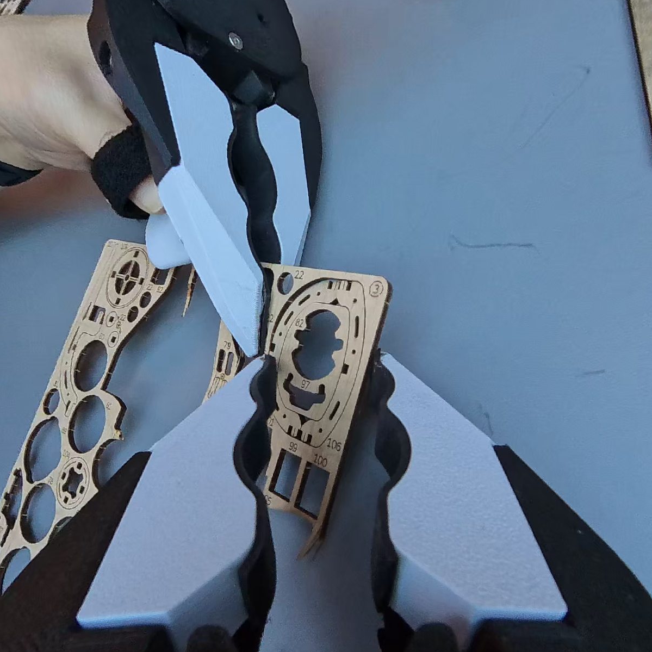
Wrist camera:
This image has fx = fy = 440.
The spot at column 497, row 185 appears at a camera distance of 17 cm.
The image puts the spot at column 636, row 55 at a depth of 17 cm.
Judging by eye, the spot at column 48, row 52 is 20 cm from the camera.
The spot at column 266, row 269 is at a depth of 17 cm.
